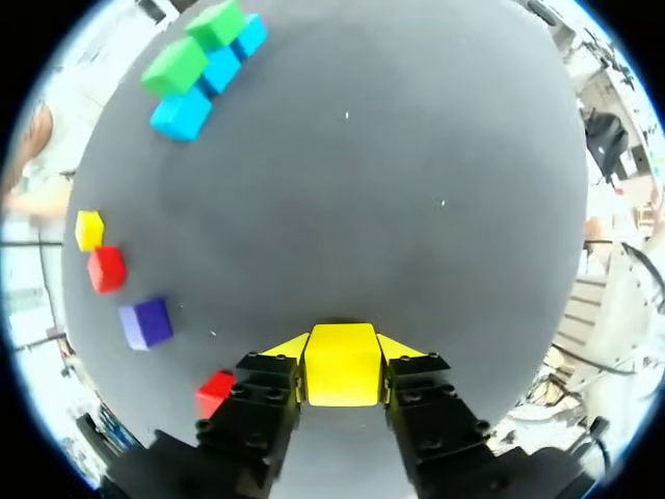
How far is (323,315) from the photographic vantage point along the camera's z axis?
0.110 m

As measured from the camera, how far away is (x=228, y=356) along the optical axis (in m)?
0.114

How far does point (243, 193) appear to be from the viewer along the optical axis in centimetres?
11.1

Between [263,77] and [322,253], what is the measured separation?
5.20 inches

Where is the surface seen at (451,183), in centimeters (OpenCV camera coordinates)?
(6.0, -3.9, 10.5)

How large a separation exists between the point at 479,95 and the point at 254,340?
0.222 meters

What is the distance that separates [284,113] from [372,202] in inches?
3.02

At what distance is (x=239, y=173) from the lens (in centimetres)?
11.1

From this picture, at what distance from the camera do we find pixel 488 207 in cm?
10.4

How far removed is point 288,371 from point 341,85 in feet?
0.498

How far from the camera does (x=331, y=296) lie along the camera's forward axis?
0.109 meters

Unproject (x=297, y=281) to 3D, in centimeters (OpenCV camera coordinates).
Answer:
(-2.3, 1.4, 11.0)

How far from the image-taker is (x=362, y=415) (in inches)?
4.31

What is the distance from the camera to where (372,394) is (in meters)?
0.080

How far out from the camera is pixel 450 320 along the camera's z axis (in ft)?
0.349

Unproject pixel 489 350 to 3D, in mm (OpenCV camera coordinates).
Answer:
(93, 61, 105)

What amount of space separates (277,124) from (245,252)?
77mm

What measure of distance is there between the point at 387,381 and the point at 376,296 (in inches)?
1.77

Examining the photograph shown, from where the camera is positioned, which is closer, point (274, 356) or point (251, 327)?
point (274, 356)

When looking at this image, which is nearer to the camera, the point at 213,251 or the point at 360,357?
the point at 360,357
